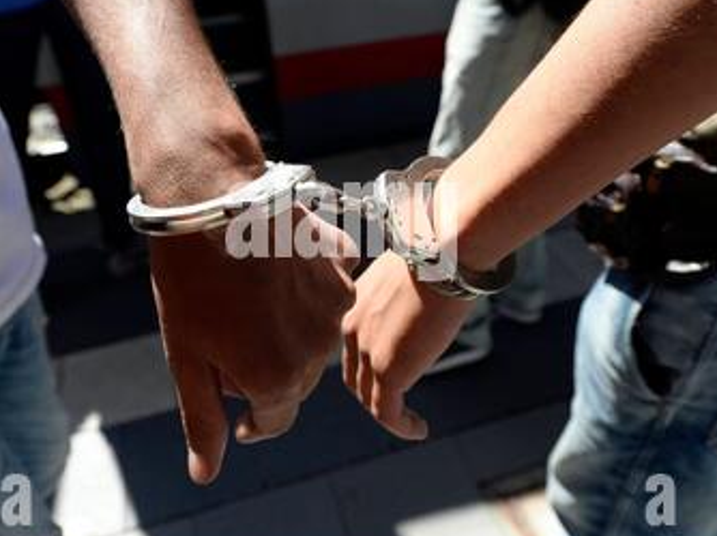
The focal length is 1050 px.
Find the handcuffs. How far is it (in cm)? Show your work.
Location: (333, 200)
Opposite edges: (136, 196), (514, 256)
Apparent span = sqrt((514 - 136)**2 + (256 - 196)**2) = 383 px
Physical span ~ 19.0 cm
Distance from the camera = focal length * physical span / apparent span = 1050 * 19.0 / 383 = 52.1 cm
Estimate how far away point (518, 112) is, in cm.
49.0
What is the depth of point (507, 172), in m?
0.490
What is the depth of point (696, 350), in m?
0.662
